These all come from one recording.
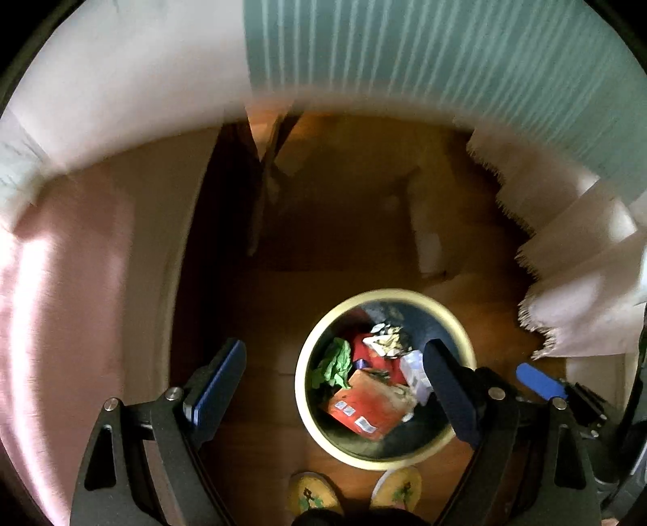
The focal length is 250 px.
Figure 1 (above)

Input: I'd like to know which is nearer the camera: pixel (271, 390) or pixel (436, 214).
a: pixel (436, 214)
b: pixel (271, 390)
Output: b
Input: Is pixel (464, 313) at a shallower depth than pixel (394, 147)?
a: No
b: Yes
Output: b
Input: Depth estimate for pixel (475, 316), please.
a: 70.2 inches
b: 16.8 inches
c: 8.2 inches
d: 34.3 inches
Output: b
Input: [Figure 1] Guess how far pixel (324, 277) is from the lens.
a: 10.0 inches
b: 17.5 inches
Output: b
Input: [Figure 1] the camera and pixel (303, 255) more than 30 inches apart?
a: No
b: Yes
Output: a
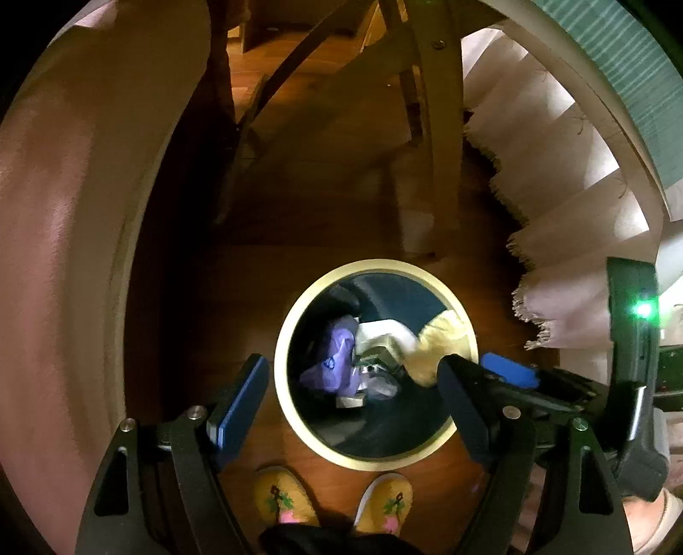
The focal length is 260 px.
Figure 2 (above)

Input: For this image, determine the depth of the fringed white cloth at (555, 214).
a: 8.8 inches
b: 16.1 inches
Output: b
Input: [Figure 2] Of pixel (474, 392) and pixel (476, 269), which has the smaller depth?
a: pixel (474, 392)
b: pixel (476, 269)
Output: a
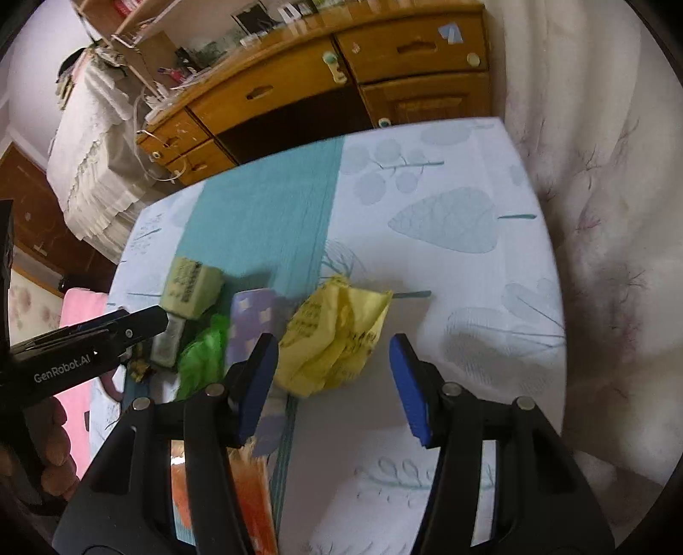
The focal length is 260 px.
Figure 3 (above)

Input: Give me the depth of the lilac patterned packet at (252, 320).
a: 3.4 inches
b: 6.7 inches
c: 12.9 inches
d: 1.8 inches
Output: b
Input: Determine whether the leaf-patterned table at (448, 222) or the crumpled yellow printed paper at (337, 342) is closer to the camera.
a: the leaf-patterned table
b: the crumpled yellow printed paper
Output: b
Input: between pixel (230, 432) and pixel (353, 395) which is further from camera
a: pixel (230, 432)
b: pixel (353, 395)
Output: b
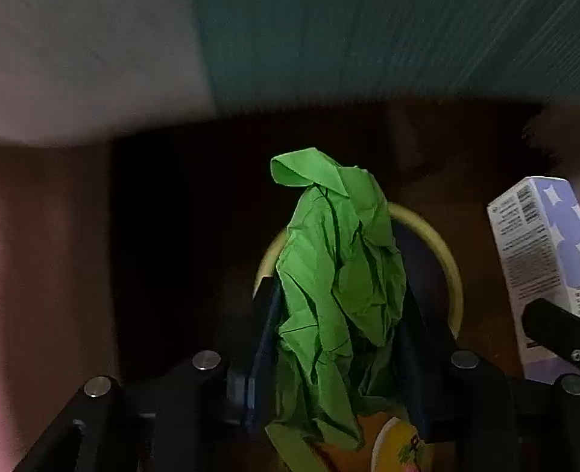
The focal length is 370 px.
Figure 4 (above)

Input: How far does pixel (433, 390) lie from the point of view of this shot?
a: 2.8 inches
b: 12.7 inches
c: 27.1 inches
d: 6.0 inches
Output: a
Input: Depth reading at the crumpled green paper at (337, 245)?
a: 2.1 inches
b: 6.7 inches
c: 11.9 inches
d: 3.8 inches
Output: d
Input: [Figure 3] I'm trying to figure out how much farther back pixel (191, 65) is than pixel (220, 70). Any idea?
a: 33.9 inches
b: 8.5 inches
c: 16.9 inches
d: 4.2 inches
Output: b
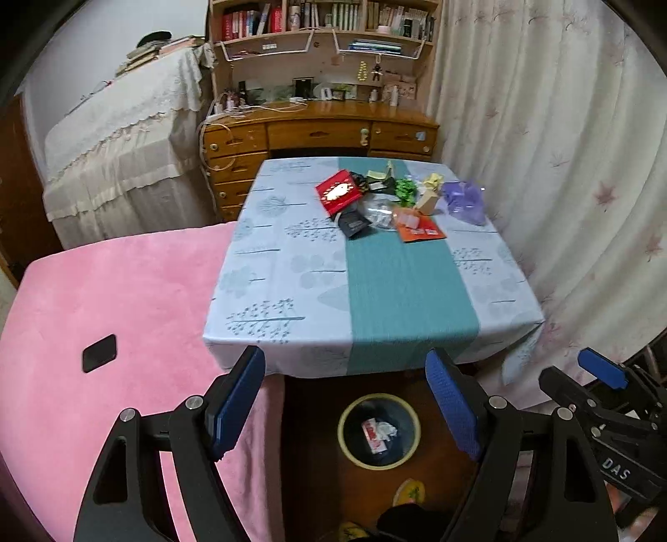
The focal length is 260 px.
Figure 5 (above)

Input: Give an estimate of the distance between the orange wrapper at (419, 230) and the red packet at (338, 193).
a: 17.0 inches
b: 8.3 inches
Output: b
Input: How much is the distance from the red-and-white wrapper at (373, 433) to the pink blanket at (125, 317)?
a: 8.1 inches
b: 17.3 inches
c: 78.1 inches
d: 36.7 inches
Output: d
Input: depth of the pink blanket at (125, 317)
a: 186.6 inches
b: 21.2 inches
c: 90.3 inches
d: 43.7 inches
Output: b
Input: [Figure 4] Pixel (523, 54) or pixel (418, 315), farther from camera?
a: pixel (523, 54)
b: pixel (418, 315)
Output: a
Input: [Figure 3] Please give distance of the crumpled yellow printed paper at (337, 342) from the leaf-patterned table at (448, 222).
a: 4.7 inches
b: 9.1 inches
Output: a
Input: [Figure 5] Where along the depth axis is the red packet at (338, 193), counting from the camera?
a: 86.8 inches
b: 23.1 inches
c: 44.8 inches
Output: b
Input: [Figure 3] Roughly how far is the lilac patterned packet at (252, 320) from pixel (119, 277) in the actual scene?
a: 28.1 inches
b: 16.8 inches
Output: b
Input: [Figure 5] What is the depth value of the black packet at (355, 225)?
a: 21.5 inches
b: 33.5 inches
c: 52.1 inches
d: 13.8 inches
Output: a
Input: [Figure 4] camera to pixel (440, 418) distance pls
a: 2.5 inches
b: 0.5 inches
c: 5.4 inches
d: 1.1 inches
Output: a
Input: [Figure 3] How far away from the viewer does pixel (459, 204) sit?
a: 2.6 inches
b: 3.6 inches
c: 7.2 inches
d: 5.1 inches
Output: c
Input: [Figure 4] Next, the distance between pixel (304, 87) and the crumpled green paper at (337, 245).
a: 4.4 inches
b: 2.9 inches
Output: b
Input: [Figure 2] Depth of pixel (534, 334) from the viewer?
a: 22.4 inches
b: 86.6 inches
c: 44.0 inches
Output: a
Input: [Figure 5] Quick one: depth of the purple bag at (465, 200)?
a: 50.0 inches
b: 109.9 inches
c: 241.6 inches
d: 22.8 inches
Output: d
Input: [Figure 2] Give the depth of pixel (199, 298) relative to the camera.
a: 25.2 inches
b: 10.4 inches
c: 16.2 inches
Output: c
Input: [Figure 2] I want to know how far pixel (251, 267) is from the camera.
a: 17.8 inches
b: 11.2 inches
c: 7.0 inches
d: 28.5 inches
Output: a
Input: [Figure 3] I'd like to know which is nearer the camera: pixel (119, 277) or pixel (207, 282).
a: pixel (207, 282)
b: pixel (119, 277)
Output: a
